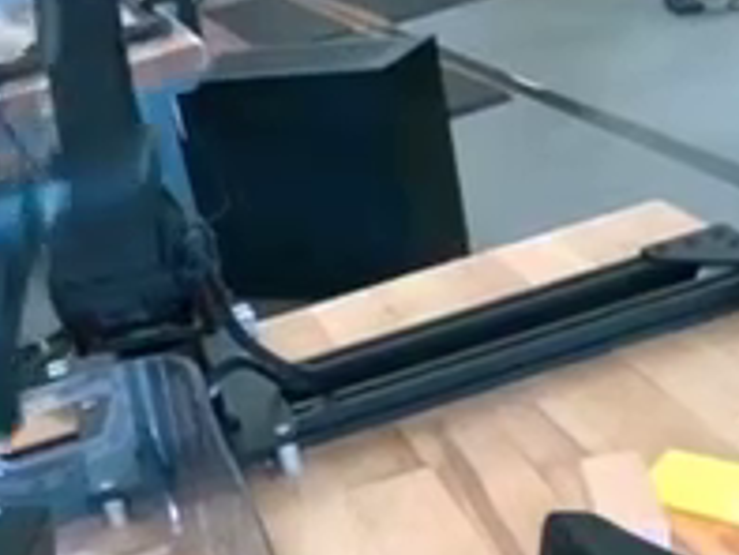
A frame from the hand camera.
Query: What depth would a depth sensor at the camera report for the spot at pixel (575, 403) (millimetres)? A rough figure will do.
Result: around 713 millimeters
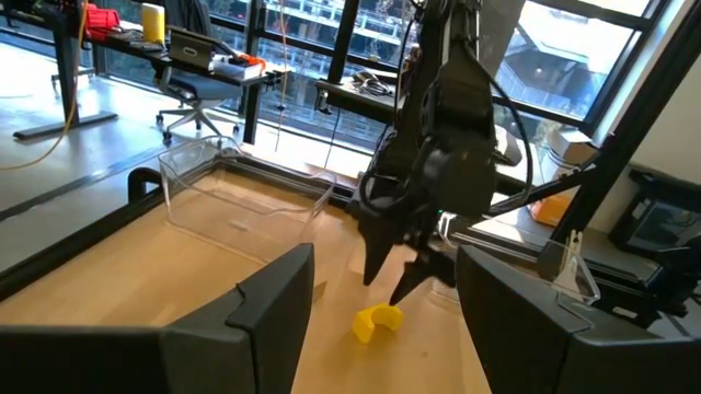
Query: What depth would a depth sensor at the camera report for the spot at pixel (432, 334) (millimetres)? A rough figure will do.
Result: around 509 millimeters
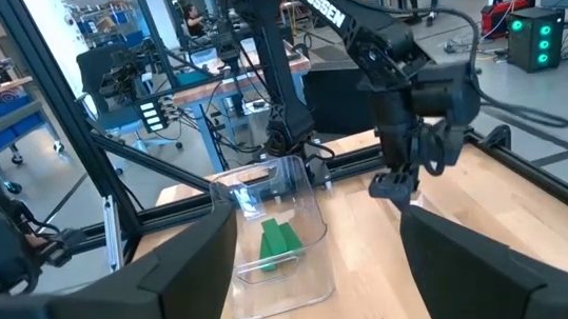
Query: What depth would a depth sensor at the camera report for the spot at pixel (176, 83) (millimetres)? A rough figure will do.
Result: around 1941 millimeters
